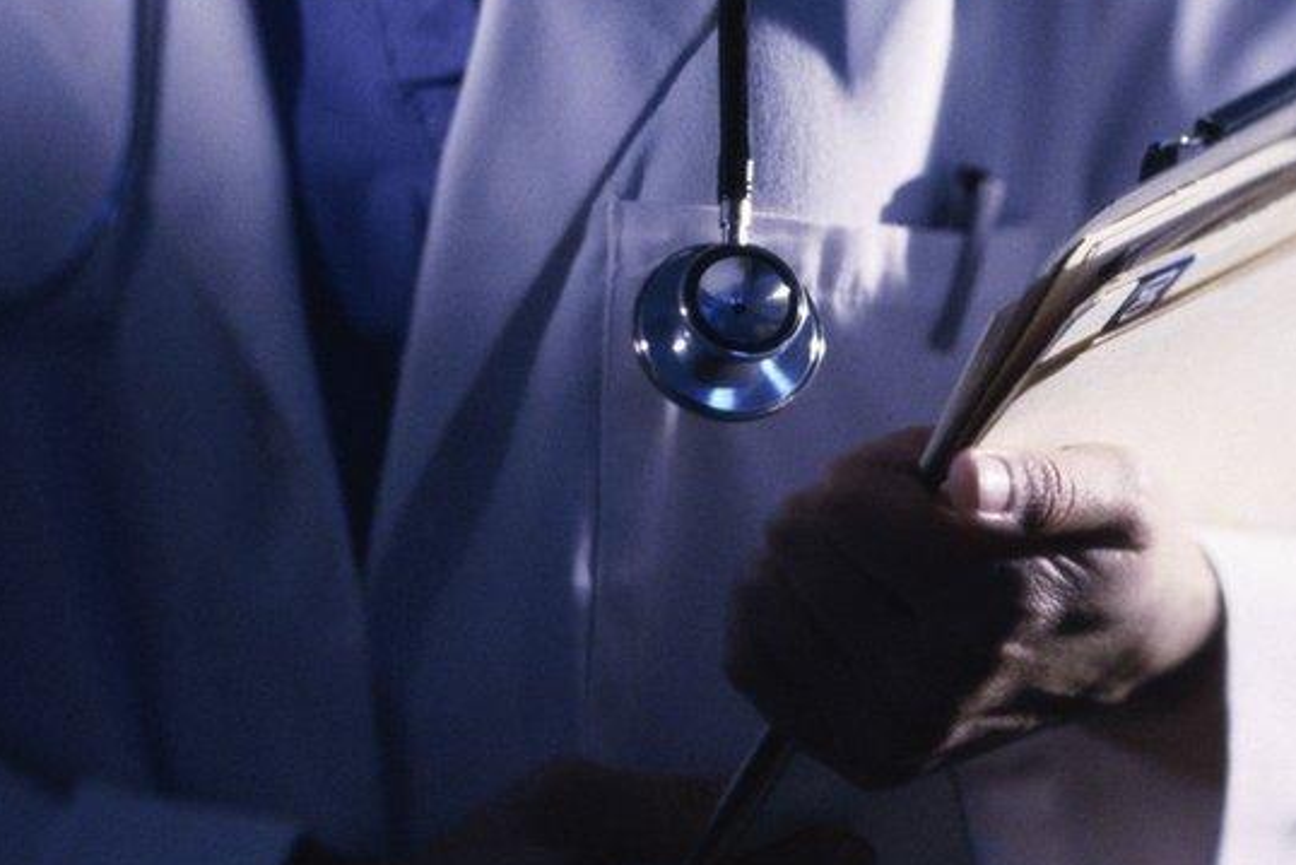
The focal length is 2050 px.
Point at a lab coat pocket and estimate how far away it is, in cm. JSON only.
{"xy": [760, 463], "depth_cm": 56.0}
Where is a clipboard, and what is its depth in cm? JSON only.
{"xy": [1282, 312], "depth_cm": 44.1}
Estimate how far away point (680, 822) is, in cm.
55.3
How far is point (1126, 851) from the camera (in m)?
0.56
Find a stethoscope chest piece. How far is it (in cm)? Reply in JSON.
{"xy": [726, 331], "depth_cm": 49.4}
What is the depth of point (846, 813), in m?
0.56
